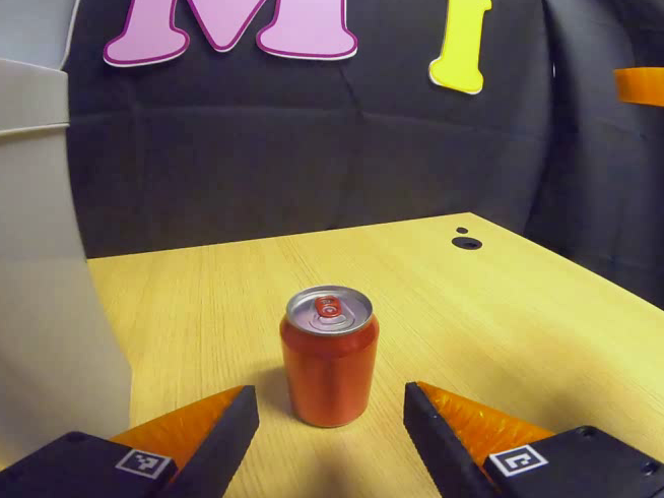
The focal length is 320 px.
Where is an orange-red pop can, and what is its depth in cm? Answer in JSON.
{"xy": [330, 359], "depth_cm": 19.0}
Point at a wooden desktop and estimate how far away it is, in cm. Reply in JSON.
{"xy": [493, 323], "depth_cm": 36.0}
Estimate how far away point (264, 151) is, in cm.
46.8
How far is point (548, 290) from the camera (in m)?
0.429
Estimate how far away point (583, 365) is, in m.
0.273
